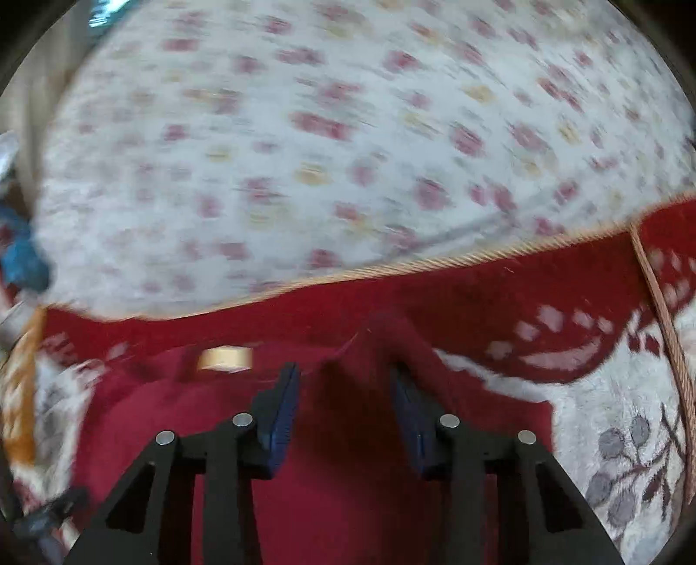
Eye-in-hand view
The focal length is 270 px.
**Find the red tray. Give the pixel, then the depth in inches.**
Can't see any red tray.

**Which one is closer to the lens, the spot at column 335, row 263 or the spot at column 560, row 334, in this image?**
The spot at column 560, row 334.

